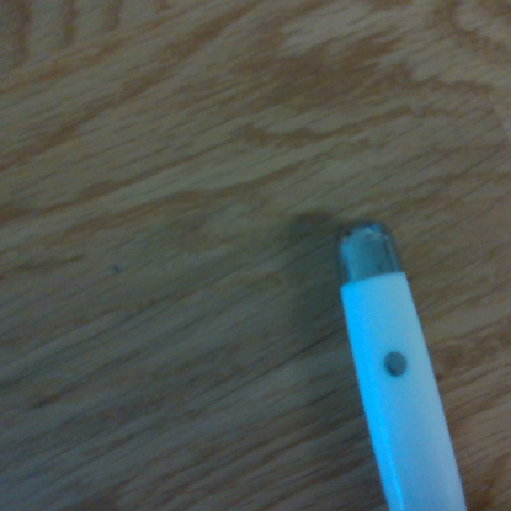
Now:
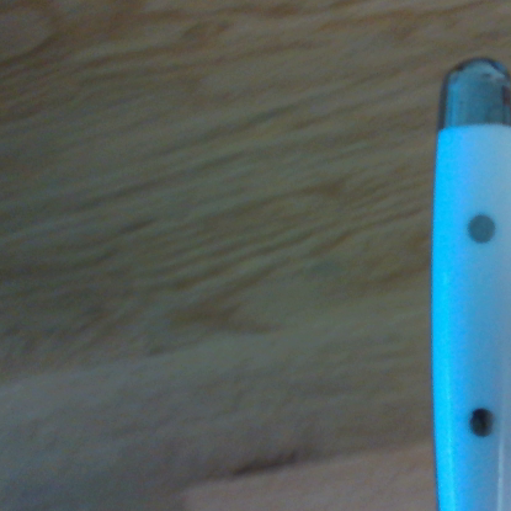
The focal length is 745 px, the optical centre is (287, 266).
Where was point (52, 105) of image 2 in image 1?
out of view
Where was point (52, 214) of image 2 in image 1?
out of view
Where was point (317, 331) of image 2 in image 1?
out of view
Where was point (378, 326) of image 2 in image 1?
out of view
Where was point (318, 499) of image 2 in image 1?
out of view
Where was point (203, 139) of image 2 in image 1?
out of view
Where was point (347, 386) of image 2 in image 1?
out of view
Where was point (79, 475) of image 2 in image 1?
out of view
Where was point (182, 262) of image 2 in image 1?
out of view
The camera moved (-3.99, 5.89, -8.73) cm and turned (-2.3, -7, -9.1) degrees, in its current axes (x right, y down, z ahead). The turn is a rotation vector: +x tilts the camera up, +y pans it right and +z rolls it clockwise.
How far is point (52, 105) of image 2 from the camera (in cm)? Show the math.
In image 1: out of view, so can't triangulate
Depth by eye ≈ 24.8 cm
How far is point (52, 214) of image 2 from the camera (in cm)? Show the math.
In image 1: out of view, so can't triangulate
Depth by eye ≈ 24.5 cm
